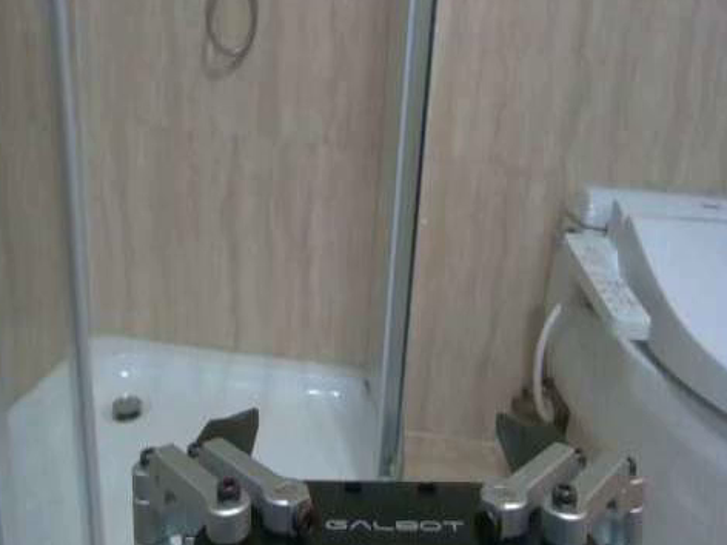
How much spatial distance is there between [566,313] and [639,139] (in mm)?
434

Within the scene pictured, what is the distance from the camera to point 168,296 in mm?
1399

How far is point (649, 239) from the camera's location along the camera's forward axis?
3.210 feet

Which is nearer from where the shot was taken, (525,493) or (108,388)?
(525,493)

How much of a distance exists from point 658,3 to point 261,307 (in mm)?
1162

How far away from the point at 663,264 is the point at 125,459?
3.756ft

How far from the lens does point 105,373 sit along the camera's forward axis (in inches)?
52.40

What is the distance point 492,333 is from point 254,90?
0.802 metres

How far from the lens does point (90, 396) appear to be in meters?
0.587

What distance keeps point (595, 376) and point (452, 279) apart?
0.425 metres

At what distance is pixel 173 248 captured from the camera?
4.499 feet

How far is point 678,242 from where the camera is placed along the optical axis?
38.25 inches

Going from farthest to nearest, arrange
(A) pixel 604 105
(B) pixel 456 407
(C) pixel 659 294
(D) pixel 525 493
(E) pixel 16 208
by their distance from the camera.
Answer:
(B) pixel 456 407, (A) pixel 604 105, (E) pixel 16 208, (C) pixel 659 294, (D) pixel 525 493

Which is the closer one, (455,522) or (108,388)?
(455,522)

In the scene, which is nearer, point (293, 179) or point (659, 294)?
point (659, 294)

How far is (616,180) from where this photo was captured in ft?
4.311

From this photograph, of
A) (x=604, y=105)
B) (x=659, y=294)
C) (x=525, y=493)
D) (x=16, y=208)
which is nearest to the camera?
(x=525, y=493)

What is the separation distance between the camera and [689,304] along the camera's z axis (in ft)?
2.802

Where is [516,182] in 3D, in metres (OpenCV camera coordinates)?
(0.400, -0.178, 1.321)

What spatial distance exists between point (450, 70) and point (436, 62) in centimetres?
3.8

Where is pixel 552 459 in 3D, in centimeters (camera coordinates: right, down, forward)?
(6.0, 4.5, 16.3)

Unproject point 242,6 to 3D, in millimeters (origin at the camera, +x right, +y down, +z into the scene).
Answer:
(-303, -500, 1246)

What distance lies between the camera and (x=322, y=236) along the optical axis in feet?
4.432
